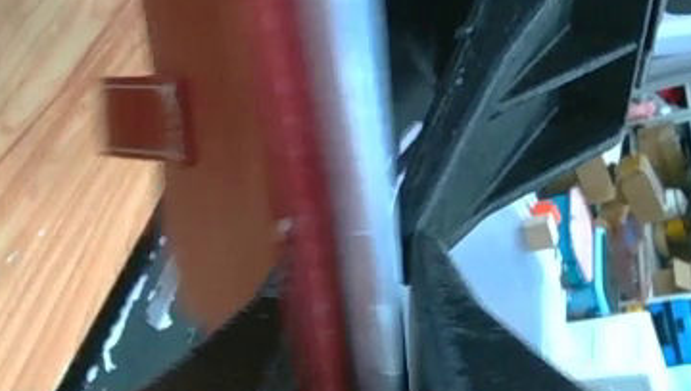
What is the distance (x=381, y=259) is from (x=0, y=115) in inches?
9.72

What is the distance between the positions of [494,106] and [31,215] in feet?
0.69

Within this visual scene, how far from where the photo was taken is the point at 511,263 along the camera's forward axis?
843mm

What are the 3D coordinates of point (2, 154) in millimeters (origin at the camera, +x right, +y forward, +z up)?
(-122, 300, 15)

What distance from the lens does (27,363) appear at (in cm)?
29.5

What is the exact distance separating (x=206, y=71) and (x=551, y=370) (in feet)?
0.25

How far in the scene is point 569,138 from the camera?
189 mm

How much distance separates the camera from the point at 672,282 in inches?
183.93

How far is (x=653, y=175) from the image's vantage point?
4981 millimetres

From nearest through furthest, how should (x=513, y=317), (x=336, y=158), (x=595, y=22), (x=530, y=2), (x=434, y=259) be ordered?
1. (x=336, y=158)
2. (x=434, y=259)
3. (x=530, y=2)
4. (x=595, y=22)
5. (x=513, y=317)

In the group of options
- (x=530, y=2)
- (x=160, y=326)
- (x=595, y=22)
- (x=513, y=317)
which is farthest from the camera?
(x=513, y=317)

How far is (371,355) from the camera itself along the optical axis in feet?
0.31

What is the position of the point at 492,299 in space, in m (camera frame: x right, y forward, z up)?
(0.135, 0.761, -0.095)

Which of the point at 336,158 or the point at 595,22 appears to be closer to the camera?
the point at 336,158

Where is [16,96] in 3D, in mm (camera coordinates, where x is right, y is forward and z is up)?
(-122, 310, 37)

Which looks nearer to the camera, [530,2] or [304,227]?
[304,227]

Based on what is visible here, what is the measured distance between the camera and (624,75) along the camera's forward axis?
186 millimetres

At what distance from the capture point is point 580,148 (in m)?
0.19

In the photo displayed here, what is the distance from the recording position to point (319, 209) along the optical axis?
92mm

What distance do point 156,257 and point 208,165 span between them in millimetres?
236

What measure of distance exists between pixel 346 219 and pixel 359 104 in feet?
0.04

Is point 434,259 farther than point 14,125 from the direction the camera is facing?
No
